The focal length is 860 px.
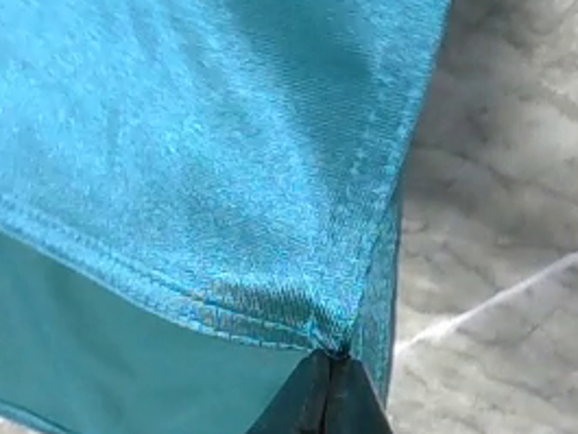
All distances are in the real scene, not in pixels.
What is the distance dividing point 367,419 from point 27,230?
117 millimetres

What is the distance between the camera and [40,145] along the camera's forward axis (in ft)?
0.63

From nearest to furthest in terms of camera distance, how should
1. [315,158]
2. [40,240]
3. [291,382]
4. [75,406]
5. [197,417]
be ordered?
1. [291,382]
2. [315,158]
3. [40,240]
4. [197,417]
5. [75,406]

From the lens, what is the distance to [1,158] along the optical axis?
0.650 ft

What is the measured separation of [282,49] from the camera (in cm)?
15.6

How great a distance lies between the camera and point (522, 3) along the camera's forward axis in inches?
5.63

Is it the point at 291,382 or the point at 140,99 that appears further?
the point at 140,99

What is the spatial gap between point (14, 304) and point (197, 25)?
12.8 cm

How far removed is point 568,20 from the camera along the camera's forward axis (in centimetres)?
14.1

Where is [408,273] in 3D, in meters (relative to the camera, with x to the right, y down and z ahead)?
(0.026, 0.012, 0.184)

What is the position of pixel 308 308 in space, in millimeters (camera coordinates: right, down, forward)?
(4, 18, 168)

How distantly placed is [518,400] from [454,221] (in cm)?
4.7

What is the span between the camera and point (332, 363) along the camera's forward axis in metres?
0.14

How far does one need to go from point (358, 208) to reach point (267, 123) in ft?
0.08

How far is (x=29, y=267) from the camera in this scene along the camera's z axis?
0.795ft

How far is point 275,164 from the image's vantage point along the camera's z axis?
0.16 m

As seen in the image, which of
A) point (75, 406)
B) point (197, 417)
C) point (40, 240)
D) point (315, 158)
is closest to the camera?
point (315, 158)

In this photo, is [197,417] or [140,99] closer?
[140,99]

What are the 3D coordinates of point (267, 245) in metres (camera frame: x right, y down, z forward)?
(-0.004, 0.006, 0.168)

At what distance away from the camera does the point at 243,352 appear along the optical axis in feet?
0.72

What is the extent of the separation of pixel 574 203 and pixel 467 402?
0.200 ft
